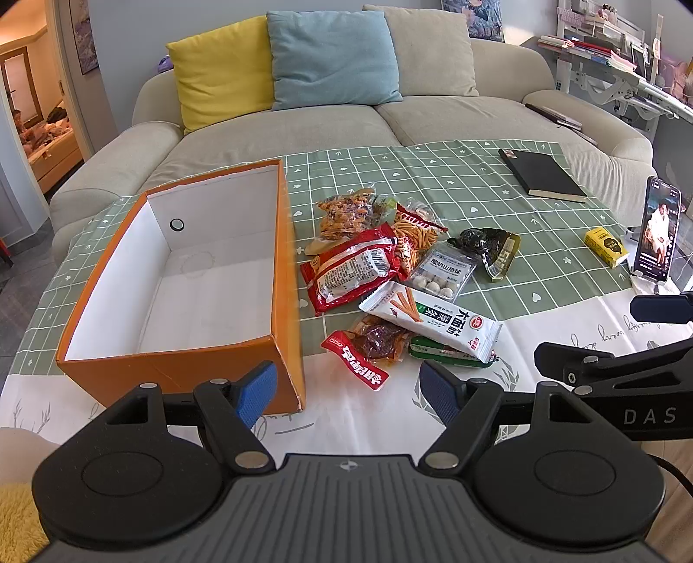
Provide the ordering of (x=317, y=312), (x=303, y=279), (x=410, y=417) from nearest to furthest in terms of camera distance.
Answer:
(x=410, y=417)
(x=317, y=312)
(x=303, y=279)

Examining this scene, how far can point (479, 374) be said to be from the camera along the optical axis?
287 millimetres

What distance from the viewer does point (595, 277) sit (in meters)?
0.363

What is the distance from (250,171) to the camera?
0.397 m

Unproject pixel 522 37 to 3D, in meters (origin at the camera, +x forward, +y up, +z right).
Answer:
(1.106, 1.311, 0.910)

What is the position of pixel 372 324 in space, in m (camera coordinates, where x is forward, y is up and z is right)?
(0.318, -0.034, 0.024)

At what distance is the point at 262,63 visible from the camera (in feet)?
2.961

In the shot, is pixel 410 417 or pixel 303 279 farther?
pixel 303 279

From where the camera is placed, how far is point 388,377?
0.968 ft

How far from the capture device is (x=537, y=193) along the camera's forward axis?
50.9 centimetres

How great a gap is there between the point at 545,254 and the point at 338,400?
34.9 cm

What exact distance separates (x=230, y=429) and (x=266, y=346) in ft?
0.418

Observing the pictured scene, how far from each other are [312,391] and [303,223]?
0.276 meters

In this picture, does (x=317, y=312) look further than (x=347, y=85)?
No

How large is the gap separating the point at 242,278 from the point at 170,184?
175 mm

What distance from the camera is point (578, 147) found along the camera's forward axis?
28.57 inches

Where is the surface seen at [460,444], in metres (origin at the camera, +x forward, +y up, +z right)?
(0.064, -0.035, 0.025)

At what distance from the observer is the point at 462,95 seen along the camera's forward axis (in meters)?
1.017

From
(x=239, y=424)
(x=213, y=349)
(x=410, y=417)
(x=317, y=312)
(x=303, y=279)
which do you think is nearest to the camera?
(x=239, y=424)

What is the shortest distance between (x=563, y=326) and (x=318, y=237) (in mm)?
336

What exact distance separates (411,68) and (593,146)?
0.689 m

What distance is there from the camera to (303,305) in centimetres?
36.8

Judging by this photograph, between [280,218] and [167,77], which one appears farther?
[167,77]
